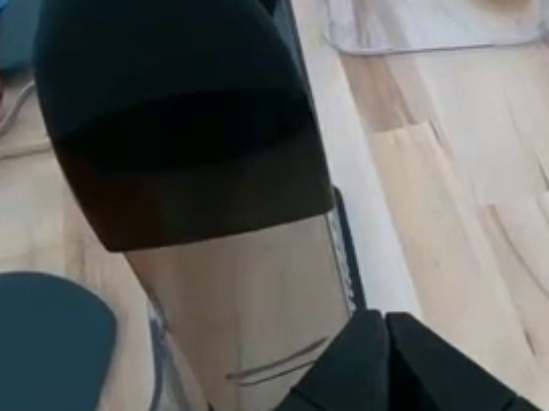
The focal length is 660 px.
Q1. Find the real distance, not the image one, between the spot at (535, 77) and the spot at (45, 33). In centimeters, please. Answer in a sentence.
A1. Taking depth into account, the spot at (535, 77) and the spot at (45, 33) are 33.5 cm apart.

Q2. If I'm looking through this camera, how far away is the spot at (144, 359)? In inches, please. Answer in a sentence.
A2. The distance from the camera to the spot at (144, 359) is 12.8 in.

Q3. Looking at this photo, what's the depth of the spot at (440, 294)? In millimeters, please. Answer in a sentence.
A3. In this image, the depth of the spot at (440, 294) is roughly 320 mm.

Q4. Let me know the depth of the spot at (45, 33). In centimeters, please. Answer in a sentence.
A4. The spot at (45, 33) has a depth from the camera of 11.3 cm.

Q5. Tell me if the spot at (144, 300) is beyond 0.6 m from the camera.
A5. no

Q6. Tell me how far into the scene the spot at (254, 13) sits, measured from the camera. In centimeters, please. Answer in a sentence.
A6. The depth of the spot at (254, 13) is 11.4 cm.

